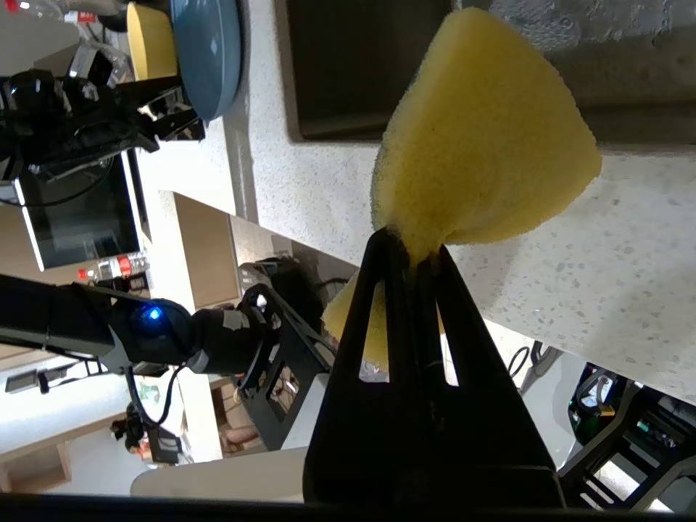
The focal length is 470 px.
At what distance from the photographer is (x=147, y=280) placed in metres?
1.567

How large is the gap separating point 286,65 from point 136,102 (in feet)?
0.980

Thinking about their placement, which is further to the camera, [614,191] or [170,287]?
[170,287]

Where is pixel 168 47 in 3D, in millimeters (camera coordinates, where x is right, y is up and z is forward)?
(-272, 324, 711)

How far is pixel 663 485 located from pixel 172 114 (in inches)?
38.76

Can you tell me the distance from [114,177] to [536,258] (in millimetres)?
1353

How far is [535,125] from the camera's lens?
0.380 ft

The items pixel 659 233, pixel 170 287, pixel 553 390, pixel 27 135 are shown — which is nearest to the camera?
pixel 659 233

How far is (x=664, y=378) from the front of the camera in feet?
0.627

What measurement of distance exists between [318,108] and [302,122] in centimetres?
2.3

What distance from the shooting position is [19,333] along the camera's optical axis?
47.9 centimetres

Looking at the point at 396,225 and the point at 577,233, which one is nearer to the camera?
the point at 396,225

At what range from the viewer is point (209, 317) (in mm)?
607

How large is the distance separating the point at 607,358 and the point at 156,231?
4.524ft

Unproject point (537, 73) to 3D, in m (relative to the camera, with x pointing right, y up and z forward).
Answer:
(0.047, 0.047, 0.114)

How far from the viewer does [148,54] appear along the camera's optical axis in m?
0.702

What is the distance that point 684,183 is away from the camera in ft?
0.557

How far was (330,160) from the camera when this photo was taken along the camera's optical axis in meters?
0.395

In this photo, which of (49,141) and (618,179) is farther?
(49,141)

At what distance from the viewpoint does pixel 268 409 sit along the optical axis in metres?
0.605

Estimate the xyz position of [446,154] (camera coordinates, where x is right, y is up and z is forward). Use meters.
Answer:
(0.024, 0.026, 0.112)

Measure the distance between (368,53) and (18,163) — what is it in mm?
462

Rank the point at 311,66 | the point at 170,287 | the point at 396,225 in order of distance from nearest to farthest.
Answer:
the point at 396,225
the point at 311,66
the point at 170,287
